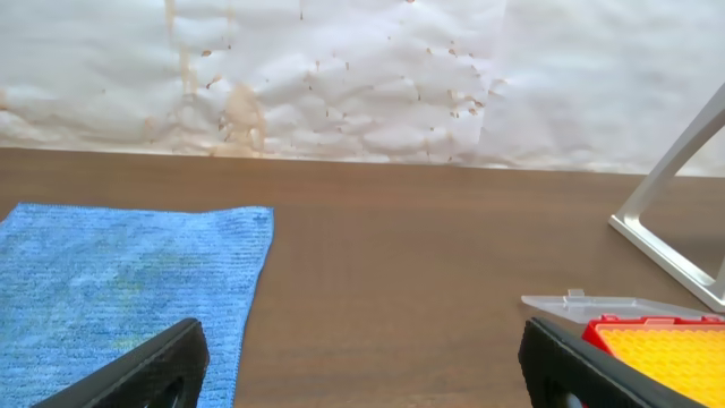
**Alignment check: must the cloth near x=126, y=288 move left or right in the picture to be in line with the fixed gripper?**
right

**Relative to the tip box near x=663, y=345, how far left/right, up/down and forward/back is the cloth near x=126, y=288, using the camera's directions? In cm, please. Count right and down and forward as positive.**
[-41.7, -2.1, 7.9]

